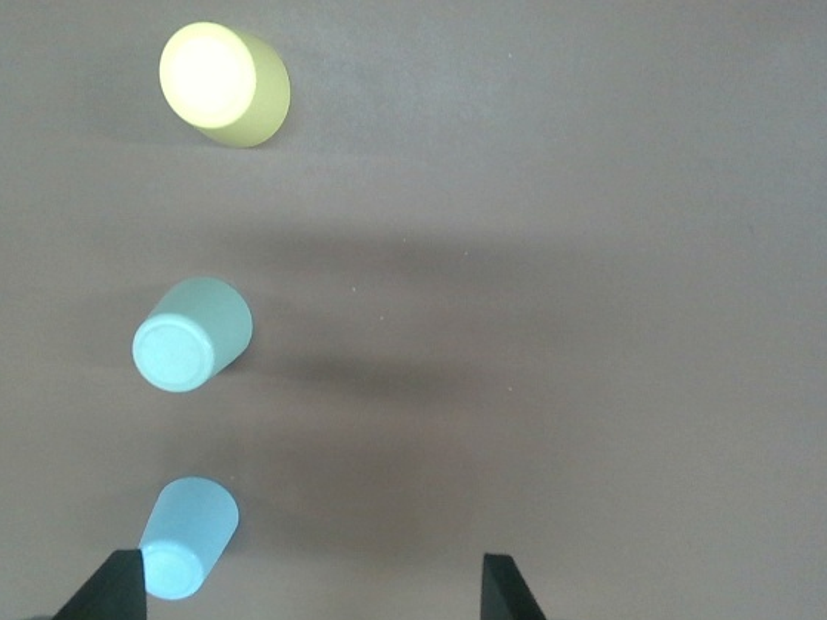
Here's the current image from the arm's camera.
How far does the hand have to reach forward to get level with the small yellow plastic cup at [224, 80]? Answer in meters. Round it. Approximately 0.19 meters.
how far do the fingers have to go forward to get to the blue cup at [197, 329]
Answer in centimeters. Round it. Approximately 23 centimeters.
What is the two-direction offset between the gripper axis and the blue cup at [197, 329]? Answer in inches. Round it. 4 inches to the left and 2 inches up.
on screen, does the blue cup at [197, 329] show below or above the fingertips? Above.
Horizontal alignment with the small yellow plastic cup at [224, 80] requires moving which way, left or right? Left.
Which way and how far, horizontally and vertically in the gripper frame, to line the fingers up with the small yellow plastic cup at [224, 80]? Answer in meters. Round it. 0.06 meters to the left and 0.20 meters up.
